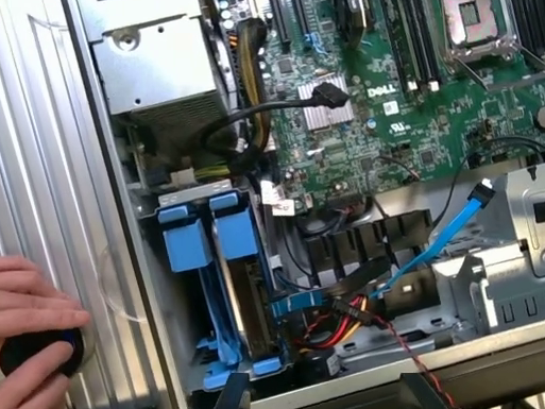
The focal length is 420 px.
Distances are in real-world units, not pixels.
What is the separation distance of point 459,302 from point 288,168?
0.19 metres

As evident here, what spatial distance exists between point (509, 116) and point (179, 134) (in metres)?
0.31

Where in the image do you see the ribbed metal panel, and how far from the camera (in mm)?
(18, 125), 424 mm

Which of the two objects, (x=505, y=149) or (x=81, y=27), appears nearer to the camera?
(x=81, y=27)

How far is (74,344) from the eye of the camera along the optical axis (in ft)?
1.28

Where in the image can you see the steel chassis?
(507,340)

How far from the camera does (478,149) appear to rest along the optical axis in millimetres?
398

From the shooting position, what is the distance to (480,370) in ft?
0.79

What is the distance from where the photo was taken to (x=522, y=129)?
40.1cm

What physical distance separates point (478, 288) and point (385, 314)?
3.00 inches

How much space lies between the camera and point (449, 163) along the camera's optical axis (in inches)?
15.71

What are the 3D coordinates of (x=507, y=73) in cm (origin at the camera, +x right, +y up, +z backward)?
(22.9, 12.8, -40.1)

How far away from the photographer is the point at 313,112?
0.39m

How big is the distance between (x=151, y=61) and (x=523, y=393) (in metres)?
0.30

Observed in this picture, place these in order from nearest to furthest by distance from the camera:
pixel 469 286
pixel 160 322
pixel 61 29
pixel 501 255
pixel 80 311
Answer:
pixel 160 322 → pixel 469 286 → pixel 501 255 → pixel 80 311 → pixel 61 29

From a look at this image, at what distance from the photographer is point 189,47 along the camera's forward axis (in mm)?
250

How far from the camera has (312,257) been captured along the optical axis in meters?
0.32

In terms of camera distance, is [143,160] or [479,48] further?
[479,48]

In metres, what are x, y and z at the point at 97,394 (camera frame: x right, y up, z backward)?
(-0.176, -0.191, -0.416)
